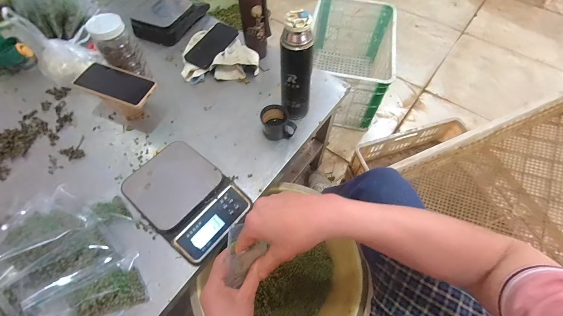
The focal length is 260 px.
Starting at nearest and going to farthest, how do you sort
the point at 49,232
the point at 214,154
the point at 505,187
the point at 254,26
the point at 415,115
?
1. the point at 49,232
2. the point at 214,154
3. the point at 254,26
4. the point at 505,187
5. the point at 415,115

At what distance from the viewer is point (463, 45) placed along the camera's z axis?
5.111 feet

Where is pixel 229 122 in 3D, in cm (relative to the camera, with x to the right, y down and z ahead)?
(-13.0, -8.7, 63.9)

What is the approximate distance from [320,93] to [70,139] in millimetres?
621

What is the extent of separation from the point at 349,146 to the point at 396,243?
91.7cm

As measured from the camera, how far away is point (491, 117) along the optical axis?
4.483 ft

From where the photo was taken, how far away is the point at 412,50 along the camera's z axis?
5.025 ft

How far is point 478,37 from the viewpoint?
1.591m

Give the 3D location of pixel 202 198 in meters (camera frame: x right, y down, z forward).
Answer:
(-0.148, 0.076, 0.481)

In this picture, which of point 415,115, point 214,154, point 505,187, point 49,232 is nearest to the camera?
point 49,232

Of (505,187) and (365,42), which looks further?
(365,42)

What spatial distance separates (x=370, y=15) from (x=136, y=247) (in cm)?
138.2

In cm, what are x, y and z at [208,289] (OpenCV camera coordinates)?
(-9.7, 17.6, 34.4)

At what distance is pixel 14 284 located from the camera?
0.405 metres

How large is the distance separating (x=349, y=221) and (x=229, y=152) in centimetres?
37.9

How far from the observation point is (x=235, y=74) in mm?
704

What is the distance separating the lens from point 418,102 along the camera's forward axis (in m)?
1.310

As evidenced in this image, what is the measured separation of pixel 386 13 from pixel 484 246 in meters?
1.285

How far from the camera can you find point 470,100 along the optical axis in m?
1.358

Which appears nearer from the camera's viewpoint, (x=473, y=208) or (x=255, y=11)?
(x=255, y=11)

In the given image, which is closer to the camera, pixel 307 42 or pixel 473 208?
pixel 307 42

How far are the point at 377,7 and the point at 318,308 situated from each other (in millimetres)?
1296

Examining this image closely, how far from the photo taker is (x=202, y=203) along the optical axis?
1.568ft
